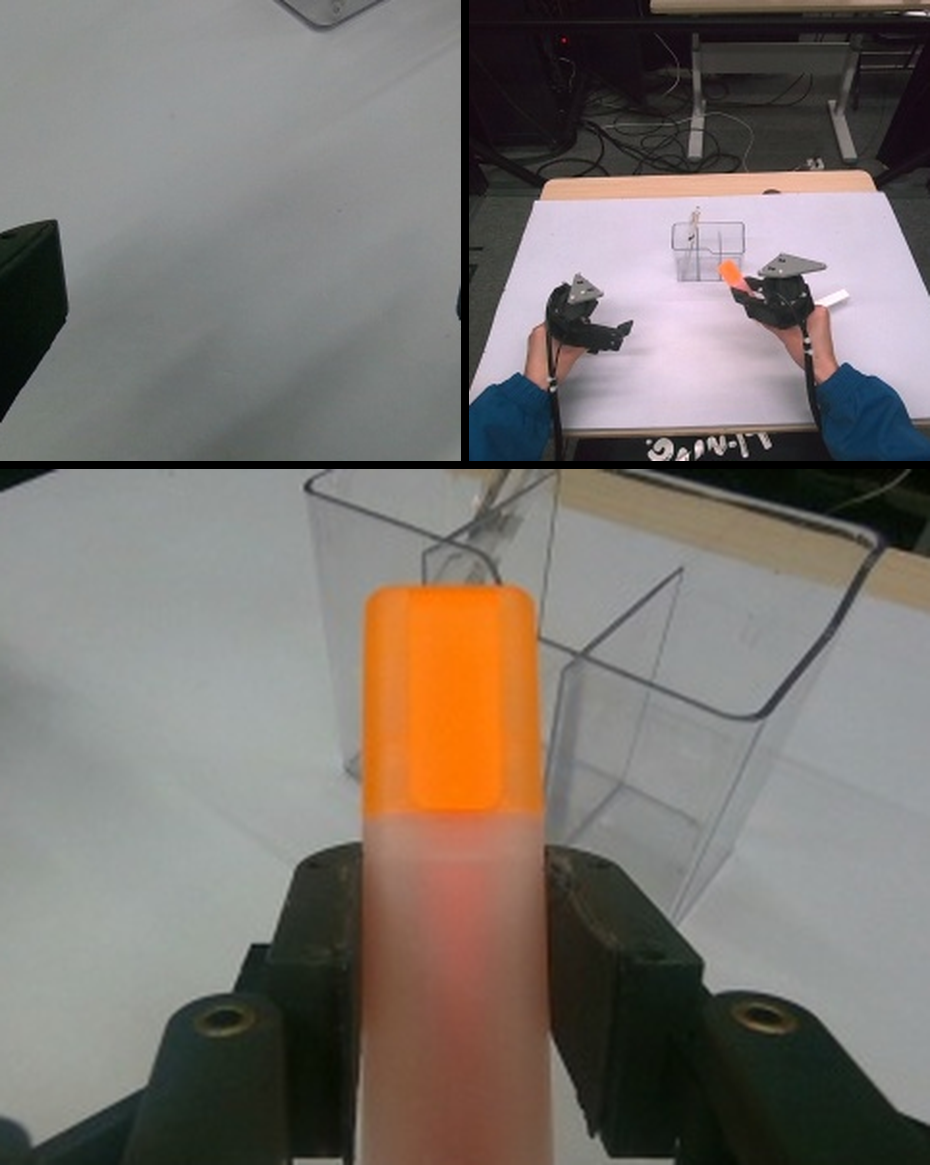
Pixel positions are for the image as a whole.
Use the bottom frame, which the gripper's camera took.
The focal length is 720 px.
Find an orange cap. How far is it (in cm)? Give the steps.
Pixel: (453, 701)
Endpoints: (452, 585), (452, 810)
Span in pixels = 810 − 585 = 225 px
True span ≈ 3.1 cm
Depth = focal length × true span / span in pixels = 720 × 3.1 / 225 = 9.9 cm
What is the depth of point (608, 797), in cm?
17.9
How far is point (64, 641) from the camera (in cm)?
32.8
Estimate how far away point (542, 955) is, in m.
0.09
